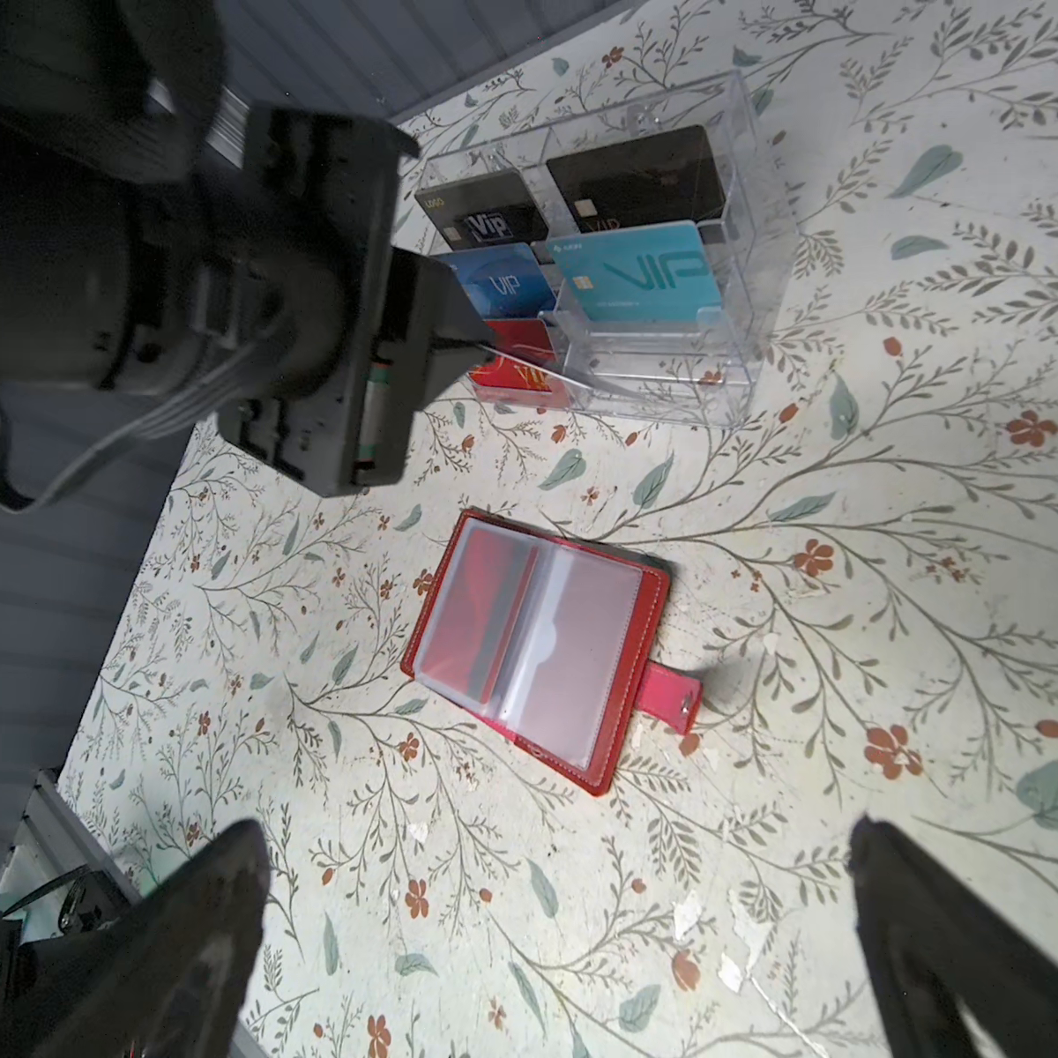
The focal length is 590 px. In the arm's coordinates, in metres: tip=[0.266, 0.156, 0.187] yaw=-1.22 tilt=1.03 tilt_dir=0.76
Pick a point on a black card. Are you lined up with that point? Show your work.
Black card: at (637, 182)
Going straight down, the gripper lands at: (807, 827)
Error right in the picture ≈ -0.013 m
Error up in the picture ≈ 0.251 m
Picture right, in the arm's axes = (cos(yaw), sin(yaw)) = (cos(-1.22), sin(-1.22)) = (0.344, -0.939)
Picture up, in the arm's axes = (-sin(yaw), cos(yaw)) = (0.939, 0.344)
Move = error right * picture right + error up * picture up = -0.013 * (0.344, -0.939) + 0.251 * (0.939, 0.344) = (0.231, 0.099) m
Target = tip + move = (0.266, 0.156) + (0.231, 0.099) = (0.497, 0.255) m
Distance to move = sqrt(0.231^2 + 0.099^2) = 0.251 m
Lined up (within 0.02 m)? 0.251 >= 0.02, so no
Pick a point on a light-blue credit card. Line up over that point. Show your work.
Light-blue credit card: at (637, 273)
Going straight down, the gripper lands at: (807, 827)
Error right in the picture ≈ -0.027 m
Error up in the picture ≈ 0.230 m
Picture right, in the arm's axes = (cos(yaw), sin(yaw)) = (cos(-1.22), sin(-1.22)) = (0.344, -0.939)
Picture up, in the arm's axes = (-sin(yaw), cos(yaw)) = (0.939, 0.344)
Move = error right * picture right + error up * picture up = -0.027 * (0.344, -0.939) + 0.230 * (0.939, 0.344) = (0.207, 0.104) m
Target = tip + move = (0.266, 0.156) + (0.207, 0.104) = (0.473, 0.260) m
Distance to move = sqrt(0.207^2 + 0.104^2) = 0.232 m
Lined up already (within 0.02 m)? 0.232 >= 0.02, so no
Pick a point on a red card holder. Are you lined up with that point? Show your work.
Red card holder: at (538, 622)
Going straight down, the gripper lands at: (807, 827)
Error right in the picture ≈ -0.123 m
Error up in the picture ≈ 0.093 m
Picture right, in the arm's axes = (cos(yaw), sin(yaw)) = (cos(-1.22), sin(-1.22)) = (0.344, -0.939)
Picture up, in the arm's axes = (-sin(yaw), cos(yaw)) = (0.939, 0.344)
Move = error right * picture right + error up * picture up = -0.123 * (0.344, -0.939) + 0.093 * (0.939, 0.344) = (0.045, 0.147) m
Target = tip + move = (0.266, 0.156) + (0.045, 0.147) = (0.311, 0.303) m
Distance to move = sqrt(0.045^2 + 0.147^2) = 0.154 m
Lined up (within 0.02 m)? 0.154 >= 0.02, so no
